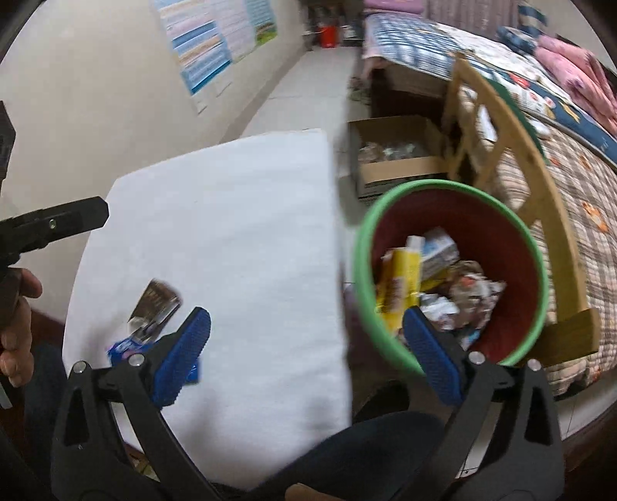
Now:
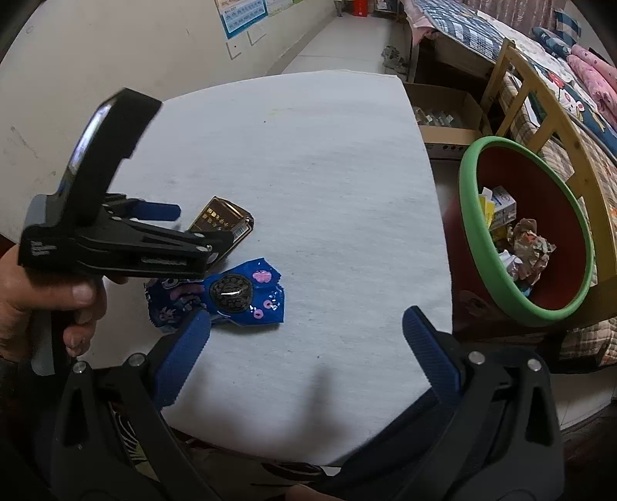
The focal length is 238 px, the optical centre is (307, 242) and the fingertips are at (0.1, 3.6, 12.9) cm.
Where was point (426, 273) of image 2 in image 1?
[314, 342]
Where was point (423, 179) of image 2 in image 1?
[322, 248]
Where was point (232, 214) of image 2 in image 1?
[165, 292]
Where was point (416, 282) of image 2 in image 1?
[305, 350]
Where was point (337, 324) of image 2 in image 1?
[237, 383]
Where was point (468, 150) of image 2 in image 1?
[369, 210]
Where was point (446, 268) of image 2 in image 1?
[334, 337]
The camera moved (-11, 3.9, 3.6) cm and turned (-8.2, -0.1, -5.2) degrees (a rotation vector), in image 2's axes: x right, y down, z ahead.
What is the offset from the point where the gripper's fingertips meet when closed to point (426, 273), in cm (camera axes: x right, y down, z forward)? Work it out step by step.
Same point in image 1: (314, 342)
Lens distortion: too large to triangulate
Estimated depth ≈ 19.9 cm
Right of the camera ≈ 11.0 cm
Down from the camera ≈ 2.9 cm
From the fingertips = (right, down, depth) − fingertips = (11.0, 2.9, 19.9) − (0.1, 3.6, 12.9) = (10.9, -0.7, 7.0) cm
Between the fingers? no
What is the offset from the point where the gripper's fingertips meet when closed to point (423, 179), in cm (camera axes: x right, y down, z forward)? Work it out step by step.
Same point in image 1: (322, 248)
Lens distortion: too large to triangulate
Estimated depth ≈ 23.7 cm
Right of the camera ≈ 13.0 cm
Down from the camera ≈ -7.0 cm
From the fingertips = (right, down, depth) − fingertips = (13.0, -7.0, 23.7) − (0.1, 3.6, 12.9) = (12.9, -10.6, 10.8) cm
Between the fingers? no
